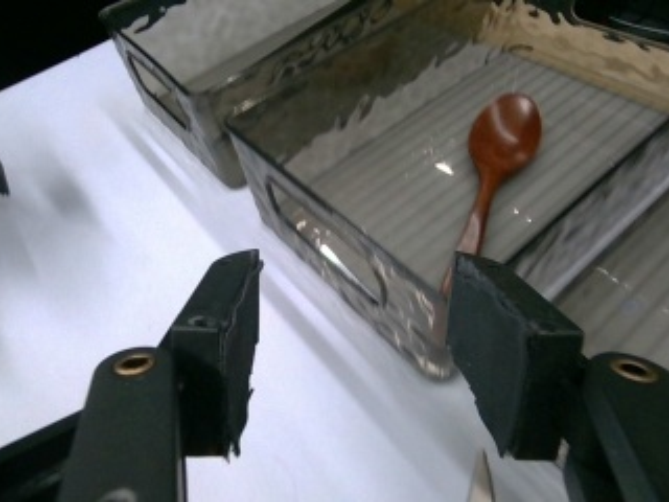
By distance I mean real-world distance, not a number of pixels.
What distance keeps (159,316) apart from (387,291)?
139mm

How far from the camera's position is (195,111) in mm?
254

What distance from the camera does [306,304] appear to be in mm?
244

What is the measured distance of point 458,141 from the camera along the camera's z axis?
307 millimetres

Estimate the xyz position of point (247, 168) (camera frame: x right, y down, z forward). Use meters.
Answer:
(-0.046, -0.043, 0.236)

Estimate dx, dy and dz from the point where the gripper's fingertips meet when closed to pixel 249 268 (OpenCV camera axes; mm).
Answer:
(-19, -5, -23)

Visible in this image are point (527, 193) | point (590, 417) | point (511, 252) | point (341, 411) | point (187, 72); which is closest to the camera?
point (590, 417)

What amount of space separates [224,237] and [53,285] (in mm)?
113

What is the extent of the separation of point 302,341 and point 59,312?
15.1 cm

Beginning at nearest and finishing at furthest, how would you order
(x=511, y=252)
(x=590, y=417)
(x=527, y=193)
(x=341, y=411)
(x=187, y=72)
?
(x=590, y=417) < (x=341, y=411) < (x=511, y=252) < (x=527, y=193) < (x=187, y=72)

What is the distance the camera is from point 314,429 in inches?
8.04

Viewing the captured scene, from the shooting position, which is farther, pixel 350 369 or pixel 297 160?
pixel 297 160

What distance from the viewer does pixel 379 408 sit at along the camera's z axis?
0.207 m

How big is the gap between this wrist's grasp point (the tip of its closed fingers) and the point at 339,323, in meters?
0.125

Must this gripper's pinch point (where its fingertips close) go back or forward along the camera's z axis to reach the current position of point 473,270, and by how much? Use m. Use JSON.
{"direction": "back", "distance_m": 0.020}

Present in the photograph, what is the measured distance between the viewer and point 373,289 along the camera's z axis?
196mm

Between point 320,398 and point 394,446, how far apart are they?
0.039 meters

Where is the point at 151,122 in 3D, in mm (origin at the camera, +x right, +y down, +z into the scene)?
(-151, -106, 366)

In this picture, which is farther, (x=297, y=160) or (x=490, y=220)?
(x=297, y=160)

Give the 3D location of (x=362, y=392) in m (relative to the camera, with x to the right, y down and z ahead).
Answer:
(0.013, 0.066, 0.212)

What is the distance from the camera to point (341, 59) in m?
0.271

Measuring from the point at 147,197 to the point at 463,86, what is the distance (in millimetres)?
244

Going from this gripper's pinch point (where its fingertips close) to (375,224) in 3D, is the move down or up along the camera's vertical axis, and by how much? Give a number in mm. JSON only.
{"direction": "up", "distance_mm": 24}

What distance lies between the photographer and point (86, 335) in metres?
0.249

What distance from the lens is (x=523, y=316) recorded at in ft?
0.242

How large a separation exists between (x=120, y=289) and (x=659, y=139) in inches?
11.03

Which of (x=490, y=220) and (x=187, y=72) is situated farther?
(x=187, y=72)
